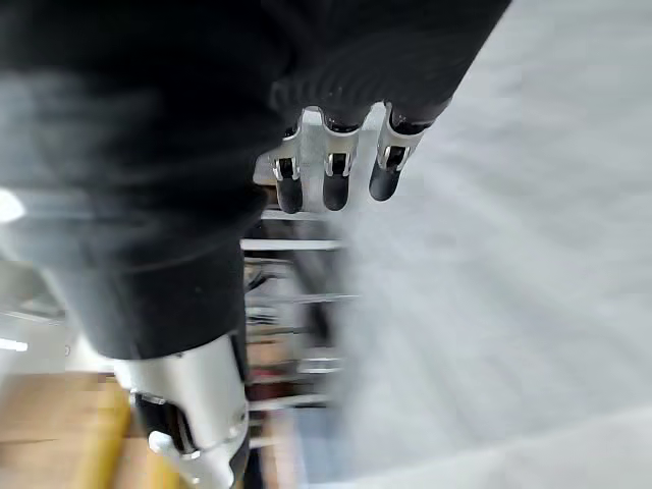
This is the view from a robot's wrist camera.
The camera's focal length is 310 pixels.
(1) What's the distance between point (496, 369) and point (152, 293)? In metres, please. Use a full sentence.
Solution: From point (496, 369) to point (152, 293) it is 0.901 metres.
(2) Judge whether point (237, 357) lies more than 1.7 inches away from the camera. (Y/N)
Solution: Y
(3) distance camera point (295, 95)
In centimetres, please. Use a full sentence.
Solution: Point (295, 95) is at a depth of 5.8 centimetres.
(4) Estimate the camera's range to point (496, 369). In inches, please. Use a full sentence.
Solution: Point (496, 369) sits 30.3 inches from the camera.
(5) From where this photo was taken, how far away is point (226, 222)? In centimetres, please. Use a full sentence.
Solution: Point (226, 222) sits 6.0 centimetres from the camera.
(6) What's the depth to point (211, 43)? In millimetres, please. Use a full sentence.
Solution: Looking through the camera, point (211, 43) is about 43 millimetres away.
